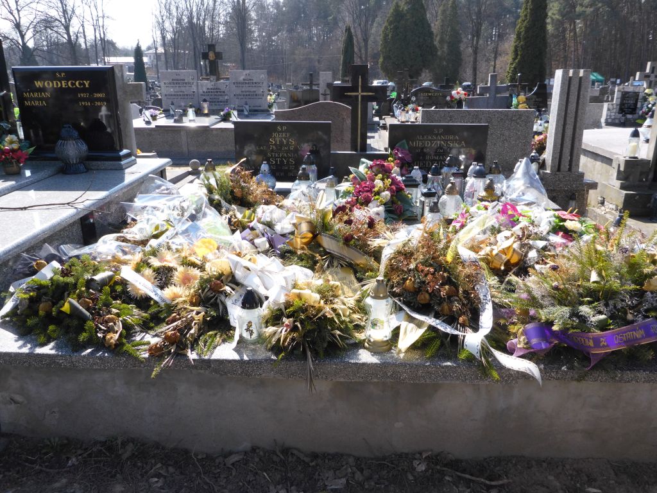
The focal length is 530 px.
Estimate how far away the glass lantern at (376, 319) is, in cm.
218.8
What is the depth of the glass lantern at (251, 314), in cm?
234.0
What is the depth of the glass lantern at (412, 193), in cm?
355.0
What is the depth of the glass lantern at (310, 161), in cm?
400.0
